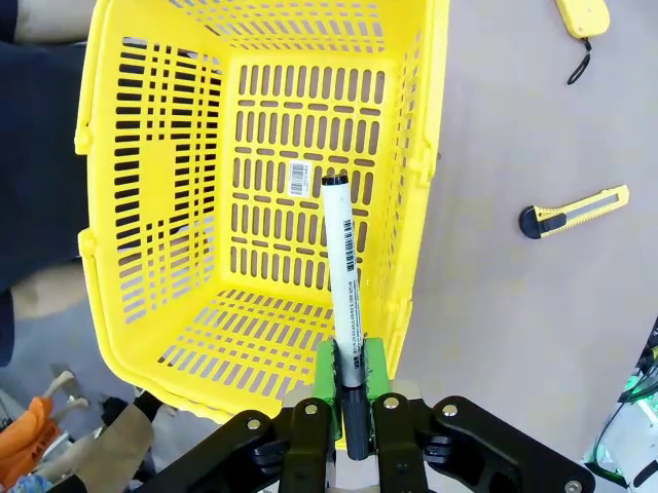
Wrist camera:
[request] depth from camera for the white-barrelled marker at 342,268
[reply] Around 13 centimetres
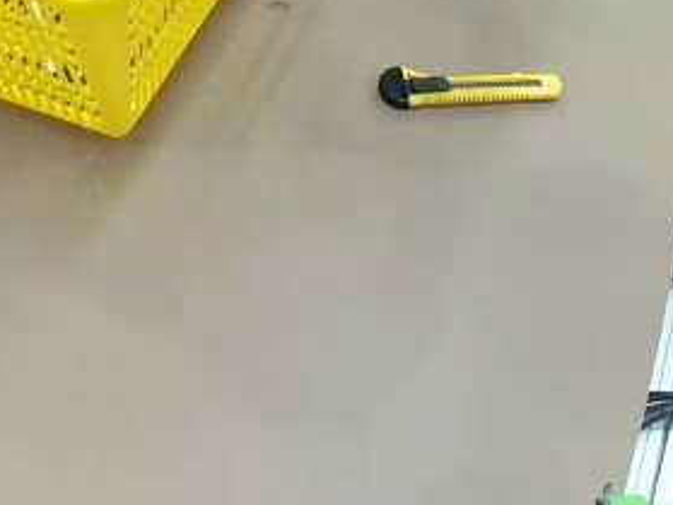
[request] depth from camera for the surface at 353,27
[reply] Around 69 centimetres
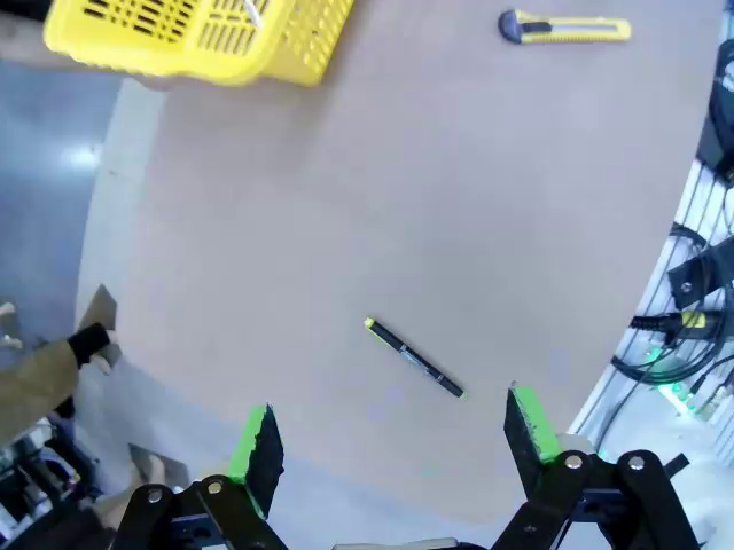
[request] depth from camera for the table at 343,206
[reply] Around 42 centimetres
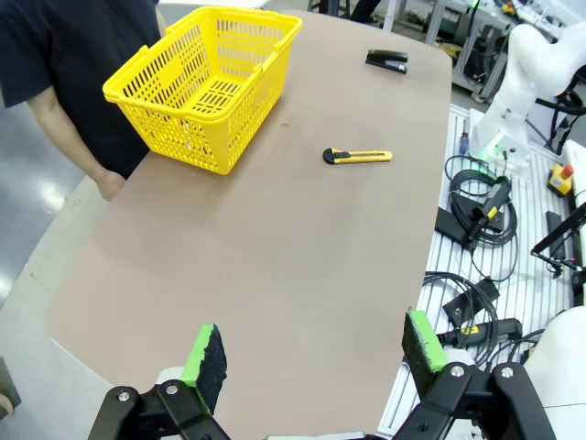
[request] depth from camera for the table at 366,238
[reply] Around 57 centimetres
